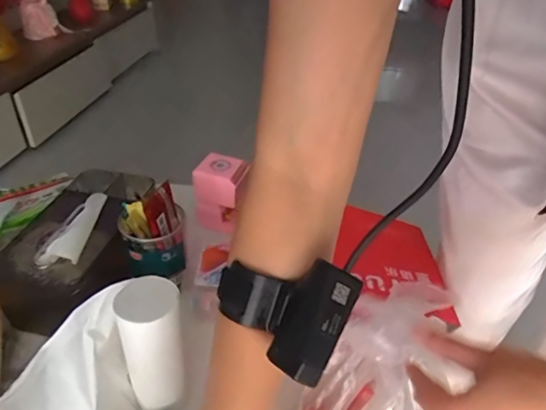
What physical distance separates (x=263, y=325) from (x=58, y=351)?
0.272 meters

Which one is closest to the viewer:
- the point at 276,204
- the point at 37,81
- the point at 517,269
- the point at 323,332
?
the point at 323,332

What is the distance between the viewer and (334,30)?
0.803 feet

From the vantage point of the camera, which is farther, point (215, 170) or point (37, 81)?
point (37, 81)

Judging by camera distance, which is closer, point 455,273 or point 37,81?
point 455,273

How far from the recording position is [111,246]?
579 mm

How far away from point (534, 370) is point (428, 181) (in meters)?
0.130

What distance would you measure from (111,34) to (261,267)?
7.305ft

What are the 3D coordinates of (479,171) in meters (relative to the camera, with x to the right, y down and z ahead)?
(0.219, -0.035, 0.484)

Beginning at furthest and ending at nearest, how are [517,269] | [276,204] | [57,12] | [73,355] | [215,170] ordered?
[57,12]
[215,170]
[517,269]
[73,355]
[276,204]

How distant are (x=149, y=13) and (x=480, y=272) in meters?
2.567

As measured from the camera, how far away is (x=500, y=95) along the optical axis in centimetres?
45.0

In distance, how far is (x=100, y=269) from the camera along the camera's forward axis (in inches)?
22.33

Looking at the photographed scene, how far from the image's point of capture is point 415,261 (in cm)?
63.9

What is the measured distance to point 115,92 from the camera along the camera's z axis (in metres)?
2.244

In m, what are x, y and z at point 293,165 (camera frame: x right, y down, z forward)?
(0.013, -0.025, 0.294)

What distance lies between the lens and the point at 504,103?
45.1 cm

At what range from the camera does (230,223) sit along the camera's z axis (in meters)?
0.765

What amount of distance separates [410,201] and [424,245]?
411mm

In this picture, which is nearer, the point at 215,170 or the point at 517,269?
the point at 517,269

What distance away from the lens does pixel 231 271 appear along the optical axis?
0.315 metres

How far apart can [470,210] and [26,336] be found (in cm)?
55.1

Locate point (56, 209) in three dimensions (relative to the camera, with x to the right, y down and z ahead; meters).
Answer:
(-0.294, 0.006, 0.621)
